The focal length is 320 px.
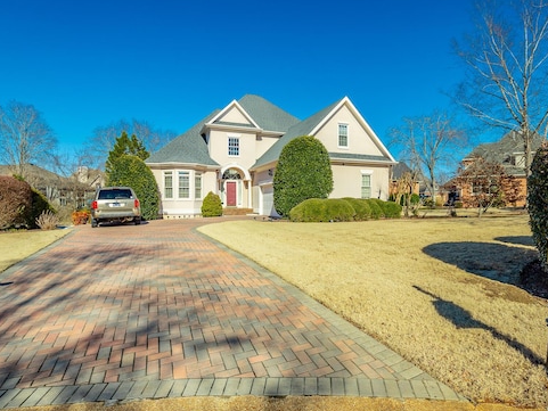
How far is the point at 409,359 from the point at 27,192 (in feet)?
50.3

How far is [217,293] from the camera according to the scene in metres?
4.83

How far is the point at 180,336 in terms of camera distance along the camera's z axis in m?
3.40

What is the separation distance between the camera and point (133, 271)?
622 cm

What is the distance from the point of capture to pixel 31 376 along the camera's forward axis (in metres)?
2.75

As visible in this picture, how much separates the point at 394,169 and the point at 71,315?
5619 cm

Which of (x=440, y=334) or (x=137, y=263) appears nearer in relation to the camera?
(x=440, y=334)

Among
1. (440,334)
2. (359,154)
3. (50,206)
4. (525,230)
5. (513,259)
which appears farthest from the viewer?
(359,154)

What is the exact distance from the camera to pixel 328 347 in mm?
3008

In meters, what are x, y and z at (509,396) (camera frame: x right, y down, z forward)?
(1.63, 1.32, 2.07)

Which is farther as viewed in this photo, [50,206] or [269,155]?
[269,155]

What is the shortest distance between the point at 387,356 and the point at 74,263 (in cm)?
660

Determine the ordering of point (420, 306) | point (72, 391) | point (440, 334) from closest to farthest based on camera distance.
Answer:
point (72, 391) → point (440, 334) → point (420, 306)

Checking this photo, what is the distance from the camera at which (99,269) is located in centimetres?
646

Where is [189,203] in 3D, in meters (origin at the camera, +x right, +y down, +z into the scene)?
(-5.91, -0.16, 23.65)

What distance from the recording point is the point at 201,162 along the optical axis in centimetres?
2408

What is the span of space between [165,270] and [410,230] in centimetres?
908

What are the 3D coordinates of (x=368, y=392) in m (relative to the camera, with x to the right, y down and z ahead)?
(0.69, 1.34, 2.25)

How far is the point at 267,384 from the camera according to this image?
95.2 inches

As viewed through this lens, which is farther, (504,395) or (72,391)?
(72,391)

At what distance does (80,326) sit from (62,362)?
858 millimetres

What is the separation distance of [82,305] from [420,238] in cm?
876

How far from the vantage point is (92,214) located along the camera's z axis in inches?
603
